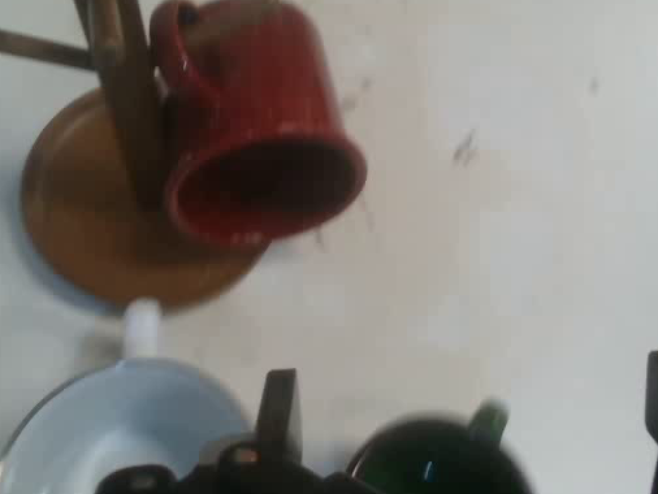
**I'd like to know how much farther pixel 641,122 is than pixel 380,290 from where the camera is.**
3.0 inches

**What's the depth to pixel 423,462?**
14.2 inches

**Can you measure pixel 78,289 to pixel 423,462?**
8.5 inches

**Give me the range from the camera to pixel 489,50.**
21.9 inches

